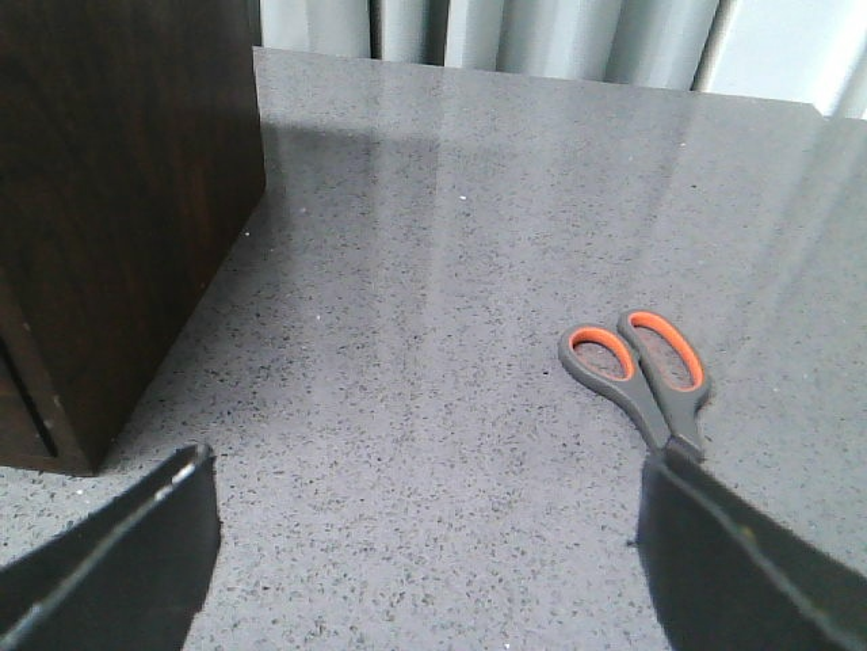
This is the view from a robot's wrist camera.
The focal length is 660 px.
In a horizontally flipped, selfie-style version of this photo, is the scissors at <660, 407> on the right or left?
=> left
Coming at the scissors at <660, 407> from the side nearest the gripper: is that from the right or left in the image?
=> left
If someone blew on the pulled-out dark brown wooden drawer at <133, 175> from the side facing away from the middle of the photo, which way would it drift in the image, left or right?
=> right
